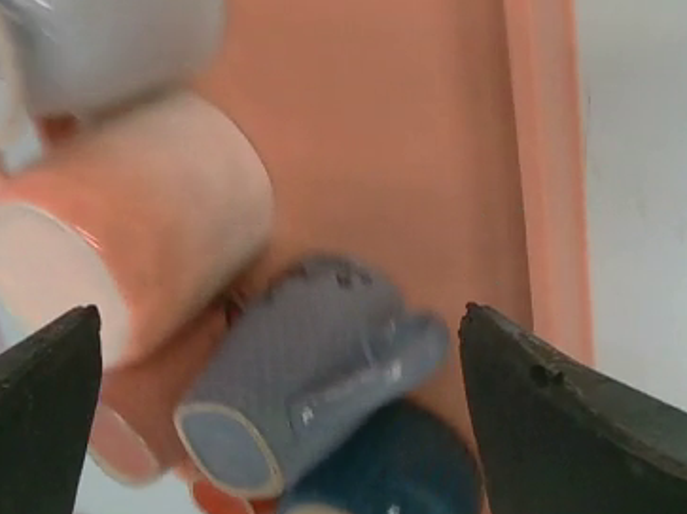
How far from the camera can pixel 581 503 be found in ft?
0.298

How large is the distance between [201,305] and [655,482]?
0.231m

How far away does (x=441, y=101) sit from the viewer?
25.4cm

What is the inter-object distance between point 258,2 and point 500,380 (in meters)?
0.191

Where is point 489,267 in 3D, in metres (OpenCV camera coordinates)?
(0.054, 0.004, 0.280)

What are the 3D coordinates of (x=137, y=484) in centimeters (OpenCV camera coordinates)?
(-8.8, 9.7, 31.1)

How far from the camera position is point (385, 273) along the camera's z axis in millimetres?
305

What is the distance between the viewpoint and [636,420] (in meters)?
0.090

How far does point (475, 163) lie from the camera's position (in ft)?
0.855

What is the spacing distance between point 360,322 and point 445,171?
0.063m

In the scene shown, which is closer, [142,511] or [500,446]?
[500,446]

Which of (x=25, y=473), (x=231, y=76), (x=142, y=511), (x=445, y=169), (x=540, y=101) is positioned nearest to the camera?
(x=25, y=473)

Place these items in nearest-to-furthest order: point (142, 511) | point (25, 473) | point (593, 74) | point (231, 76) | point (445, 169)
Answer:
1. point (25, 473)
2. point (593, 74)
3. point (445, 169)
4. point (231, 76)
5. point (142, 511)

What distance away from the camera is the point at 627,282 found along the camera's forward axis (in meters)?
0.273

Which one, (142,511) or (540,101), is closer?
(540,101)

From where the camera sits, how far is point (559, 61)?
0.228 m

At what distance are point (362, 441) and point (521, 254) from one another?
100mm

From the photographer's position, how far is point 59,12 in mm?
215

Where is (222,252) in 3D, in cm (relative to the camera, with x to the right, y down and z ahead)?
(-4.8, -0.2, 28.9)

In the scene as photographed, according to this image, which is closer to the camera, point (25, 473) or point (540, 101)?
point (25, 473)

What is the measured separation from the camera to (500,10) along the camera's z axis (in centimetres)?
22.9

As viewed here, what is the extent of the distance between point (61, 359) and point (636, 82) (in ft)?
0.637

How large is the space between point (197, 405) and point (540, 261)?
125 millimetres
